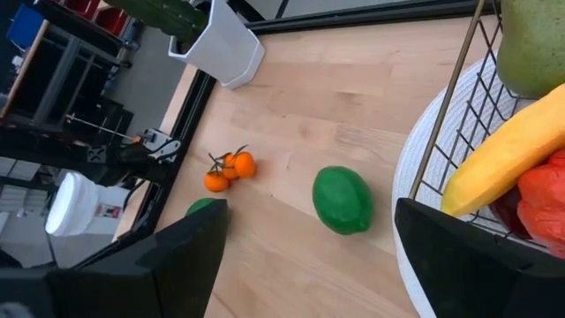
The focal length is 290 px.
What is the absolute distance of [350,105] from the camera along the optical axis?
41.5 centimetres

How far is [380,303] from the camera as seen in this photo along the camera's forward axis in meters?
0.312

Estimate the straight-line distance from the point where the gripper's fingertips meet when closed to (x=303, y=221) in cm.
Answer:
30.6

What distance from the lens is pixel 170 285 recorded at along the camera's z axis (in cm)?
6.5

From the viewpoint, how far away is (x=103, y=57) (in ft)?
11.854

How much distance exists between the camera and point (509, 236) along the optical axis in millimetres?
257

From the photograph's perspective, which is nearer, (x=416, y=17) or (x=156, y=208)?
(x=416, y=17)

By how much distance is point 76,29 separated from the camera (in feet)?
11.030

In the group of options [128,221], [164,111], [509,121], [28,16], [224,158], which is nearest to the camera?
[509,121]

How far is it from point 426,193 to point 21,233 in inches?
194.56

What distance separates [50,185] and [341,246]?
260.6cm

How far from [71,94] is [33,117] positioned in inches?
18.74

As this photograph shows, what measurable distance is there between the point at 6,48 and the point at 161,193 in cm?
384.9

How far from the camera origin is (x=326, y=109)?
1.446 ft

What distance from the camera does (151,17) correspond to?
46.4cm

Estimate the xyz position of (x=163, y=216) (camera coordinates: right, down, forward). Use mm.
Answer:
(-273, 127, 648)

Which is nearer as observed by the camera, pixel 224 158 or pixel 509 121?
pixel 509 121

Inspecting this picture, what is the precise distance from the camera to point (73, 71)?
11.306 feet

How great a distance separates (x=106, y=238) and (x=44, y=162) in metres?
2.482

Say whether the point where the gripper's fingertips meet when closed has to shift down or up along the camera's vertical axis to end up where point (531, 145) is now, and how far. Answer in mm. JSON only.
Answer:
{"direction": "up", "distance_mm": 29}

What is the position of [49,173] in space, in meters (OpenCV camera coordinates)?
(-1.875, 0.102, 2.267)

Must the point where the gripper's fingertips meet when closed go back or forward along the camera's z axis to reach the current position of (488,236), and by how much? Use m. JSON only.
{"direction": "back", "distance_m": 0.036}

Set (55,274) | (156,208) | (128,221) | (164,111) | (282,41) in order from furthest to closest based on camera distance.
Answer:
(164,111), (128,221), (156,208), (282,41), (55,274)

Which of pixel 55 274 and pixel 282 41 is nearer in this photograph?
pixel 55 274

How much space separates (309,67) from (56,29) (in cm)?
408.9

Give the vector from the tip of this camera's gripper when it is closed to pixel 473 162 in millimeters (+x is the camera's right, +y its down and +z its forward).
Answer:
(128, -18, 98)

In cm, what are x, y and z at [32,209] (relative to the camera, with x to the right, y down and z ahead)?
(-189.0, 36.8, 212.5)
